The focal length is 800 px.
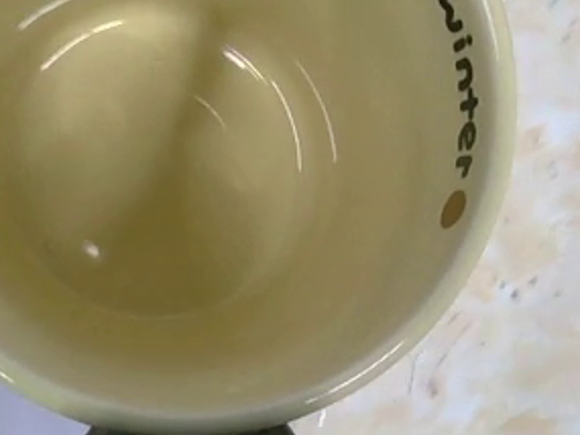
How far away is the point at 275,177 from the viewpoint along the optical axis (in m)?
0.151

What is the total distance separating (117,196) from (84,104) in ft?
0.058

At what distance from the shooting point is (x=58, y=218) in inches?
5.66

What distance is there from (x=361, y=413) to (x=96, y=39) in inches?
5.99

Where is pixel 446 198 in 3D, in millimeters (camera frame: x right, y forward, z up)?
(22, 115, 2)

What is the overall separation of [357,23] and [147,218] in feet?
0.168

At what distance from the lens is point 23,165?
14.1 cm

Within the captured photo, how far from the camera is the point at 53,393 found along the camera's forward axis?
0.093 metres

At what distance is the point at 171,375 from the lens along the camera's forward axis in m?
0.114

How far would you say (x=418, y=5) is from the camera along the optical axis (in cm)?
11.8

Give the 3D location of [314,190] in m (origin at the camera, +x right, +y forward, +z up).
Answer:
(0.004, 0.148, 0.005)

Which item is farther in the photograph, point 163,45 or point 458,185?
point 163,45

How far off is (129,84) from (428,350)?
147 millimetres

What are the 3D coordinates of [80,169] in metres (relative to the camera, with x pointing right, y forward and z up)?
(-0.039, 0.145, 0.009)

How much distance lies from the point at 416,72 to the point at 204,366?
5.4 centimetres

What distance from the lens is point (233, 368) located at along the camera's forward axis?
11.6 centimetres

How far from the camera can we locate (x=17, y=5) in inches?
5.02

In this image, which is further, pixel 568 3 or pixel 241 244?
pixel 568 3

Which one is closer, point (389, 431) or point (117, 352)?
point (117, 352)

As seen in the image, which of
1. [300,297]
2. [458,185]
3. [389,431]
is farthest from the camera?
[389,431]

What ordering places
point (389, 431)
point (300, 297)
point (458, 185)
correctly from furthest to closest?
point (389, 431) > point (300, 297) > point (458, 185)

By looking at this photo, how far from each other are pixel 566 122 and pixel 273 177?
14.9 cm

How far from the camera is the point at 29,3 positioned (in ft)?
0.427
